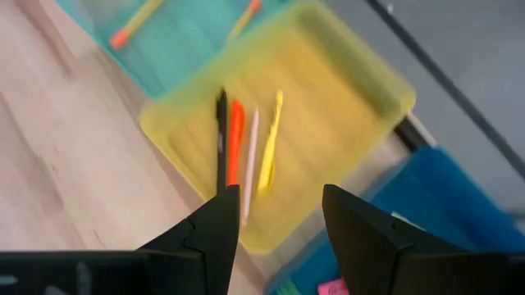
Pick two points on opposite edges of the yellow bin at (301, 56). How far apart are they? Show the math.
Physical size ~ 21.5 cm
Opposite edges: (224, 49), (339, 180)
Size in the image = sqrt((339 - 224)**2 + (180 - 49)**2) = 174 px
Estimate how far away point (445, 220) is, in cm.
33.9
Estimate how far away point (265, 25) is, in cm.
32.2
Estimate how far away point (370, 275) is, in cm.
7.2
